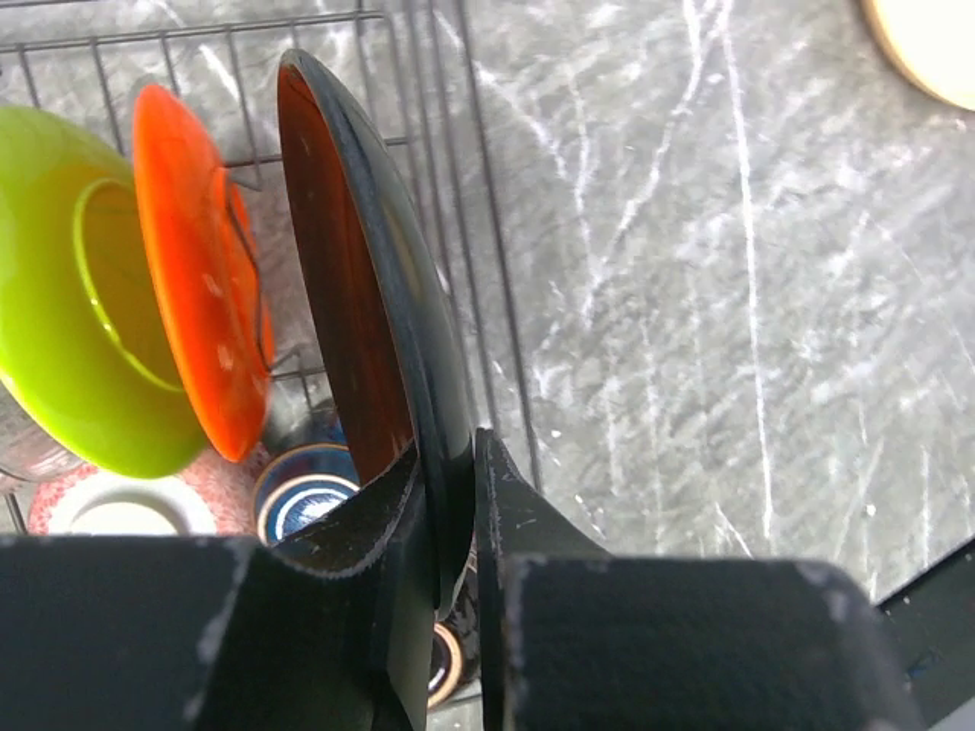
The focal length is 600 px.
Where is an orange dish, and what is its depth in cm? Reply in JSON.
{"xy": [197, 274], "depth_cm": 19.0}
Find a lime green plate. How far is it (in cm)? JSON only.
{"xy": [61, 337], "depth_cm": 18.9}
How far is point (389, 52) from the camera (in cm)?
31.5
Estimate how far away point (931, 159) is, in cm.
38.1
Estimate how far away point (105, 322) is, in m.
0.204
